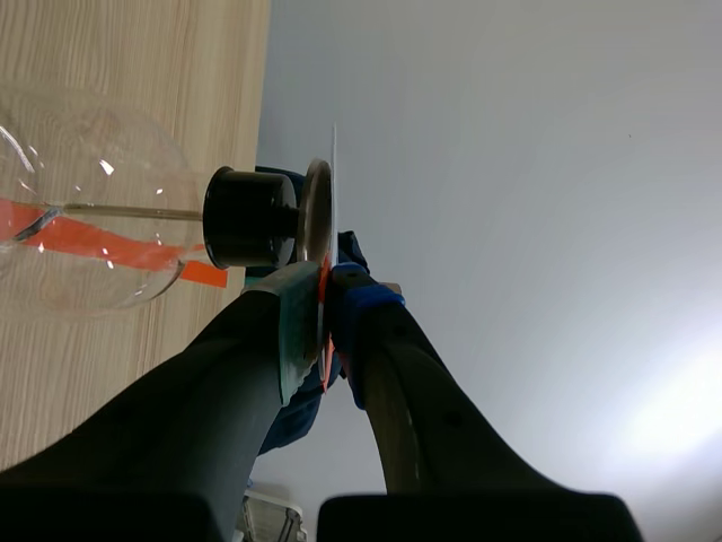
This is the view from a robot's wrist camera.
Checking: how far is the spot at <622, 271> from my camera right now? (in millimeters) about 1113 mm
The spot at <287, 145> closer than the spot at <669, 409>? yes
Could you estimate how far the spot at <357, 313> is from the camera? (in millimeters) about 101 mm
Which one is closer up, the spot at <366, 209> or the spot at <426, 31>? the spot at <426, 31>
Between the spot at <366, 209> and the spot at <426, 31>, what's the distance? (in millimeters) about 405 mm
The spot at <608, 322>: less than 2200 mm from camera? yes
